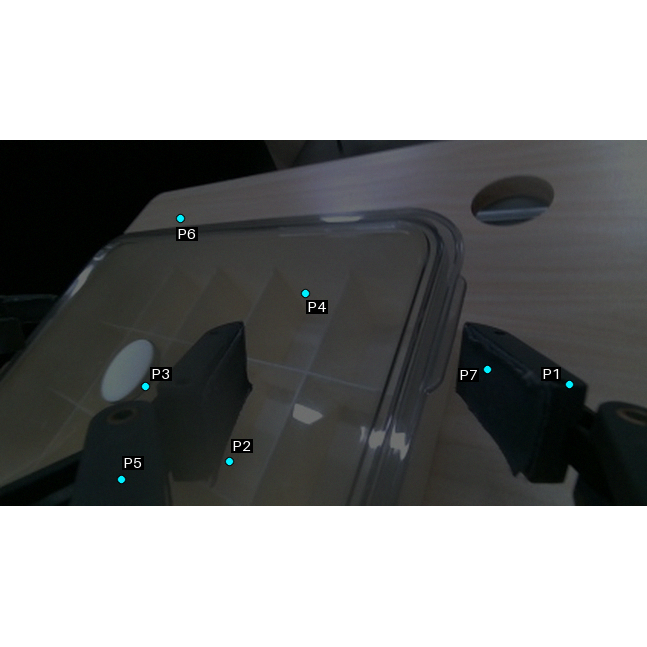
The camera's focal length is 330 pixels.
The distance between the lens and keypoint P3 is 15.9 cm.
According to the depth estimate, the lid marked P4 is 22.1 cm from the camera.
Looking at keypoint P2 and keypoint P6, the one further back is keypoint P6.
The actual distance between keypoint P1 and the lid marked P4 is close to 17.2 cm.
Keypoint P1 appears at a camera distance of 6.3 cm.
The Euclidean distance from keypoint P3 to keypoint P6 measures 36.7 cm.
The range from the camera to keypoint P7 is 8.2 cm.
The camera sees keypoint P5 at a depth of 4.8 cm.
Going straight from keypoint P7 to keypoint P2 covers 17.4 cm.
